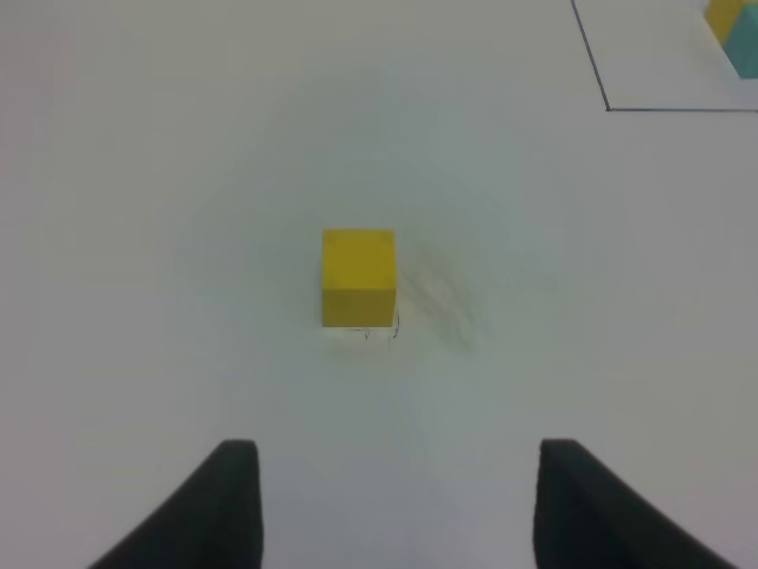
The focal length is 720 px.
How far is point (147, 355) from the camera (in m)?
0.39
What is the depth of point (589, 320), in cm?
40.8
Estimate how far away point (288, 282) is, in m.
0.41
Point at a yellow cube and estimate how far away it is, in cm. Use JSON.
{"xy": [358, 276], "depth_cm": 37.4}
